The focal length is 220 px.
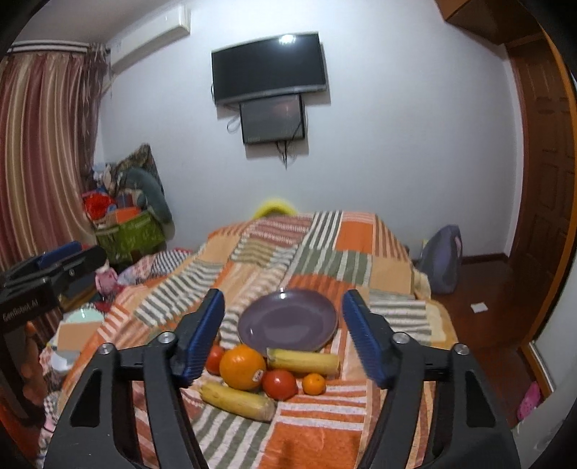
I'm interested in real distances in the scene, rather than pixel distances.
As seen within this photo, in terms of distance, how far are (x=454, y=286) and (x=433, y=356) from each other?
5.024 feet

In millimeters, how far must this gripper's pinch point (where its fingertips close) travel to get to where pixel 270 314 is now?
334

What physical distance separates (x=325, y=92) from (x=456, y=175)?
106.7 cm

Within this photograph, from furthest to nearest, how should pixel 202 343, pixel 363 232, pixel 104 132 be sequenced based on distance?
pixel 104 132 → pixel 363 232 → pixel 202 343

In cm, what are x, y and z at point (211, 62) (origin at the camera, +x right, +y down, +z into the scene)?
(-47.3, -118.8, 109.1)

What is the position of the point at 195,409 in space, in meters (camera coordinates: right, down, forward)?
(-0.122, 0.241, 0.229)

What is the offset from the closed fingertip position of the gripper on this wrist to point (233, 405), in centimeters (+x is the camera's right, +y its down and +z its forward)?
(-6.5, 18.0, 9.7)

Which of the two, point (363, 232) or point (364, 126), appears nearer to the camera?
point (363, 232)

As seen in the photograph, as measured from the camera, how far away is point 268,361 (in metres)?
0.28

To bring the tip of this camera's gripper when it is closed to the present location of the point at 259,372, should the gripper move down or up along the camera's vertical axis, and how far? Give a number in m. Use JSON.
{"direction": "down", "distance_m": 0.145}

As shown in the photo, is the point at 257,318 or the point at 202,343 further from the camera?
the point at 257,318

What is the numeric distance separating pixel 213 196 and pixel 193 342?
62.26 inches

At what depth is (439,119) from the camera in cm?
105.9

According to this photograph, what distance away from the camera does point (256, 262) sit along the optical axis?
0.62 metres

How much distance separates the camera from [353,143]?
1.26m

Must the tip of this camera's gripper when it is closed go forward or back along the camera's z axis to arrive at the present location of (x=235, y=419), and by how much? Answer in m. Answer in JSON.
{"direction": "forward", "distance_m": 0.092}

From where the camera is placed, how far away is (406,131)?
1.15 m

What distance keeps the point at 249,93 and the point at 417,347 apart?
147.0 centimetres

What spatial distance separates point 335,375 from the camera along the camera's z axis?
29.3cm

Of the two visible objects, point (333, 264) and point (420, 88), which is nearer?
point (333, 264)

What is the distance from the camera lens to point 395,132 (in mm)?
1174

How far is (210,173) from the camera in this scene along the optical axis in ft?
4.87

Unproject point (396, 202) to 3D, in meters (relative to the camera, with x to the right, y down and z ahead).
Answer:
(0.775, -0.247, 1.353)

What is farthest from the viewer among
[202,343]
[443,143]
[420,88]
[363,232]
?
[443,143]

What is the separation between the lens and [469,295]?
1.08 metres

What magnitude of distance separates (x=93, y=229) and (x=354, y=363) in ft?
6.24

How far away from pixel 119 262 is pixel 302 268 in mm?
1504
